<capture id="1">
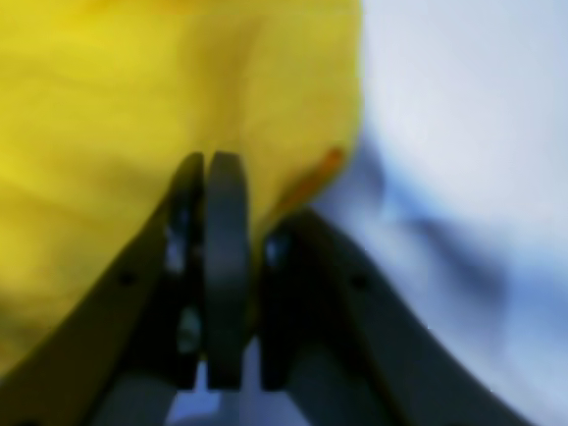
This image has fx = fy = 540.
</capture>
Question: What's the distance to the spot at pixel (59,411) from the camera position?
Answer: 58 mm

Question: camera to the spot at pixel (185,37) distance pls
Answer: 127 mm

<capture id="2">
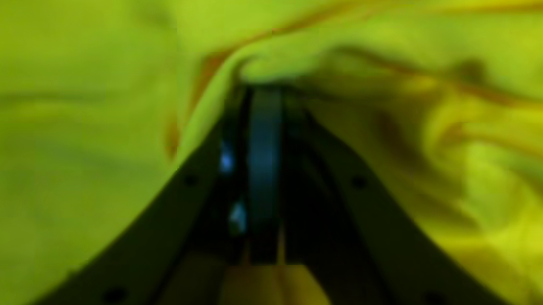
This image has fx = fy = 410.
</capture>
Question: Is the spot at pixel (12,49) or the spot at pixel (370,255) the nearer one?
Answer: the spot at pixel (370,255)

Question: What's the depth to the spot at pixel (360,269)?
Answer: 70 mm

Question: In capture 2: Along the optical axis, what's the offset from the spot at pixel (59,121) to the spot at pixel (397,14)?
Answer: -30 mm

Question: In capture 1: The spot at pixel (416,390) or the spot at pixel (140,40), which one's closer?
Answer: the spot at pixel (416,390)

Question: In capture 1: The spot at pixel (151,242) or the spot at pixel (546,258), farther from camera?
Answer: the spot at pixel (546,258)

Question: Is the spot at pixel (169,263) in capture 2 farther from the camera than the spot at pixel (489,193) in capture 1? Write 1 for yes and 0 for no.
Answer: 0

